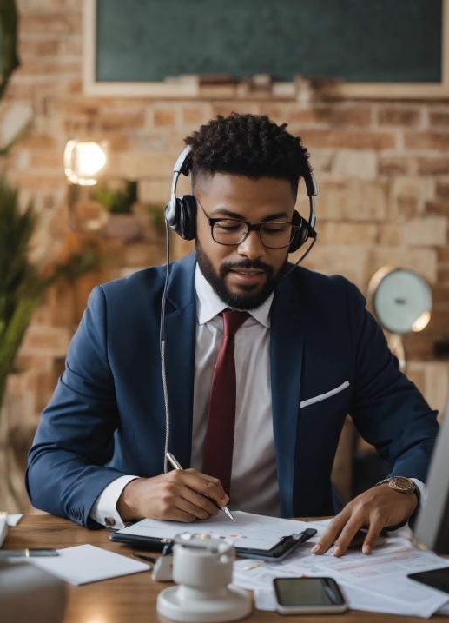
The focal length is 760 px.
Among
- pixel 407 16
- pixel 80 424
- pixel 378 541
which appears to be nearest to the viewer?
pixel 378 541

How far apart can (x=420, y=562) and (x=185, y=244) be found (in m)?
2.10

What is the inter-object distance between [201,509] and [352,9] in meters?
2.37

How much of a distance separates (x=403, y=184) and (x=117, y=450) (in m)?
1.88

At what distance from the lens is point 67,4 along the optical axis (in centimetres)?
306

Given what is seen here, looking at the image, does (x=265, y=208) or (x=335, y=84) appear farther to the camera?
(x=335, y=84)

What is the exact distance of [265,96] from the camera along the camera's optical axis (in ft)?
9.85

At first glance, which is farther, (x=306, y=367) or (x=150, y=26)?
(x=150, y=26)

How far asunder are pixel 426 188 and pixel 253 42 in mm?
892

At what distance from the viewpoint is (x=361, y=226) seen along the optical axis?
301 centimetres

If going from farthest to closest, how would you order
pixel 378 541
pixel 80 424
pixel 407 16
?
pixel 407 16 > pixel 80 424 > pixel 378 541

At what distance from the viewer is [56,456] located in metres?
1.43

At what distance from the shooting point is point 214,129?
1627mm

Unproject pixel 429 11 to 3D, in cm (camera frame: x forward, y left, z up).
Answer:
(296, -79, 116)

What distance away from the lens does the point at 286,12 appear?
9.77 ft

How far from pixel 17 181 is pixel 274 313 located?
1777 mm

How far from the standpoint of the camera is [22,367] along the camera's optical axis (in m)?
3.05

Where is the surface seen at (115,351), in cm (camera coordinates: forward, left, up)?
(152, 22, -8)

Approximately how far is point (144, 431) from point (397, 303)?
1.60 metres

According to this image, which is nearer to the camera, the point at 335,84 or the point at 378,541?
the point at 378,541

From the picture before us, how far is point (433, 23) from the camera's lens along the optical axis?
2965mm

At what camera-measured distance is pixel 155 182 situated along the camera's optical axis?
9.98ft

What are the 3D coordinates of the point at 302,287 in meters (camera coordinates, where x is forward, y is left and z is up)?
(1.70, -0.17, 0.05)
